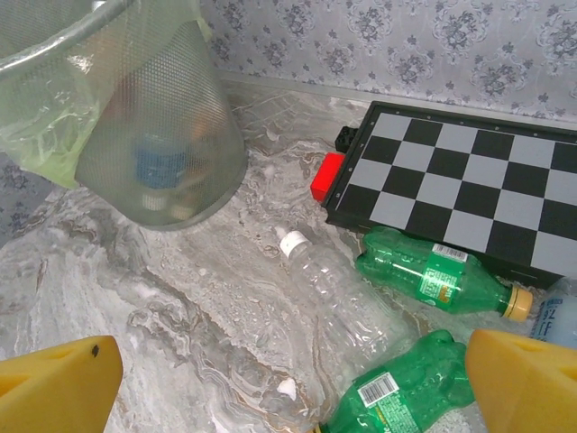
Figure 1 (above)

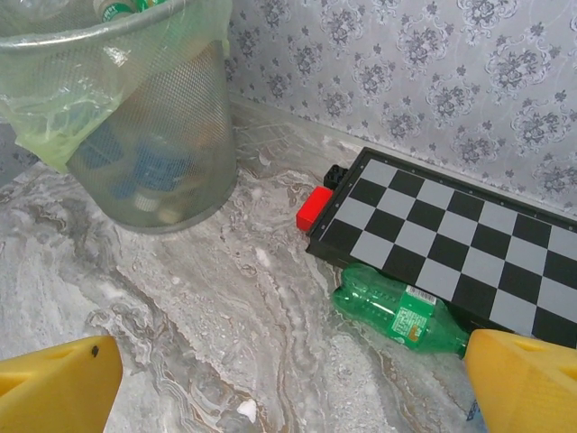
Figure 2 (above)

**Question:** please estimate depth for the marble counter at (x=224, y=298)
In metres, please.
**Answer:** 0.431 m

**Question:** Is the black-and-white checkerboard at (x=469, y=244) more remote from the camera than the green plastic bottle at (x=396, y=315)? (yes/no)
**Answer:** yes

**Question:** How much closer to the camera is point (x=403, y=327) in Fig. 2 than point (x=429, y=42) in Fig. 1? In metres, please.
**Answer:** 0.113 m

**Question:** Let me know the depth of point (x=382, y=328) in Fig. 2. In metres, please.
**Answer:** 0.363 m

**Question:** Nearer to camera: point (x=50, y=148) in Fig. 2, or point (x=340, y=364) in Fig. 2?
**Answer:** point (x=50, y=148) in Fig. 2

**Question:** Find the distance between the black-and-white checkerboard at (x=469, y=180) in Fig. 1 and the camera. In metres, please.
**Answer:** 0.388 m

